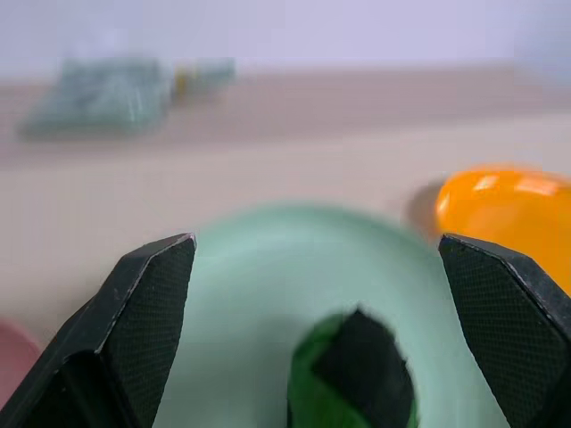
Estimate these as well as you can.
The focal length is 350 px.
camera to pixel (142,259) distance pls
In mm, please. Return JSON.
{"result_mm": 73}
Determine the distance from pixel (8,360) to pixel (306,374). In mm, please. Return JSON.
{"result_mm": 139}
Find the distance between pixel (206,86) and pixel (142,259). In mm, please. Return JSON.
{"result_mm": 424}
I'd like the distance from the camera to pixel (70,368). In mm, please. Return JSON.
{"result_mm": 55}
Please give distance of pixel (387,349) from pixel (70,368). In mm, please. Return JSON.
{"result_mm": 110}
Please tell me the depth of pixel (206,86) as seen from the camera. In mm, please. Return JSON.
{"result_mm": 452}
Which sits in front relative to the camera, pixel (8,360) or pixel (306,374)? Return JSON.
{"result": "pixel (306,374)"}
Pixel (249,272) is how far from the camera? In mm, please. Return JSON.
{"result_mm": 224}
